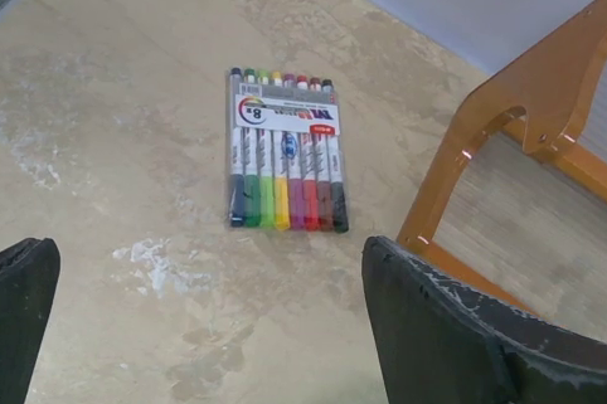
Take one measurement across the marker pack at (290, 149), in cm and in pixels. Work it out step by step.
Real size ≈ 9.8 cm
Opposite edges: (228, 151), (341, 149)
Apparent size = √((341 - 228)² + (151 - 149)²) = 113 px
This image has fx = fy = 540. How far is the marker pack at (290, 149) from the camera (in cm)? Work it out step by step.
Distance from the camera = focal length × real size / apparent size = 540 × 9.8 / 113 = 46.8 cm
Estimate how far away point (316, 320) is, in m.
0.42
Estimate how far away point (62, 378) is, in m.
0.36
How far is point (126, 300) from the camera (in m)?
0.39
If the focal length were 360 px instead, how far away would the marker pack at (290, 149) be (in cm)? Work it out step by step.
Distance from the camera = focal length × real size / apparent size = 360 × 9.8 / 113 = 31.2 cm
